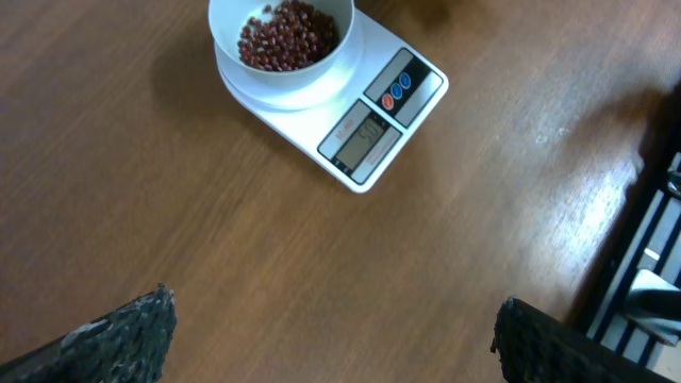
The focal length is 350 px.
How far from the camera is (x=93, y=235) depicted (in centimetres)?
32.6

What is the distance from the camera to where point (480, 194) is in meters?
0.341

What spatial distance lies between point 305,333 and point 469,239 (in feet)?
0.580

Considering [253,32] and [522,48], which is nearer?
[253,32]

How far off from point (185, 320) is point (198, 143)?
170mm

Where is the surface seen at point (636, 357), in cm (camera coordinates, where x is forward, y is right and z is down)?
(29.8, 25.7, 14.4)

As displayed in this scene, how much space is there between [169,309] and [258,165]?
0.260 meters

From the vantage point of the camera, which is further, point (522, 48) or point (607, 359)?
point (522, 48)

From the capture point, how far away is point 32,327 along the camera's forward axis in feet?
1.009

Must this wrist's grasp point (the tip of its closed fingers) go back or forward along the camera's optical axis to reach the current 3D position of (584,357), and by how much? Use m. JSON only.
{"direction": "back", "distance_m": 0.030}

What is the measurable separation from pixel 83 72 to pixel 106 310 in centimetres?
24.7

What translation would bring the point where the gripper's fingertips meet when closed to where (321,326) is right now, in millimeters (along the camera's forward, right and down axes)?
(217, -17, 87)

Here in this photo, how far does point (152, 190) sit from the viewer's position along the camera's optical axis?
1.103ft

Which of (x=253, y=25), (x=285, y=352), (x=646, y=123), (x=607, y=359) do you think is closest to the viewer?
(x=607, y=359)

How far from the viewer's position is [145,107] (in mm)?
355

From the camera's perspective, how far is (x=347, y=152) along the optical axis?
1.076 ft

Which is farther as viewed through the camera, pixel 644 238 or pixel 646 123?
pixel 646 123

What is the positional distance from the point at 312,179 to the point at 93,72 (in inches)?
10.32

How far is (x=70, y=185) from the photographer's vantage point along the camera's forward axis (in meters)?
0.336

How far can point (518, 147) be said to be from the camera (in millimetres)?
353

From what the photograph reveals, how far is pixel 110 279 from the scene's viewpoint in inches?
12.50

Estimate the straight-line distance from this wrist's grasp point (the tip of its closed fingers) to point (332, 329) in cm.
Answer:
23.5

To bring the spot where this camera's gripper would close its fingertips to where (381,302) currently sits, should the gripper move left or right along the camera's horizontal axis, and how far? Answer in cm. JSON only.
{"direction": "right", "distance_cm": 3.8}

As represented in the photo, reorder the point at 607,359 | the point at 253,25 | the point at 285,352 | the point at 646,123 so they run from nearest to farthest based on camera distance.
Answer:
the point at 607,359 → the point at 285,352 → the point at 253,25 → the point at 646,123

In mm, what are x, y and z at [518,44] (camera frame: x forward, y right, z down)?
(378, 196, -164)

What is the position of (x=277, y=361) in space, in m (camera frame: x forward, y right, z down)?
(0.305, -0.057, 0.150)

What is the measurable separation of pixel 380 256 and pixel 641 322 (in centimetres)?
23.0
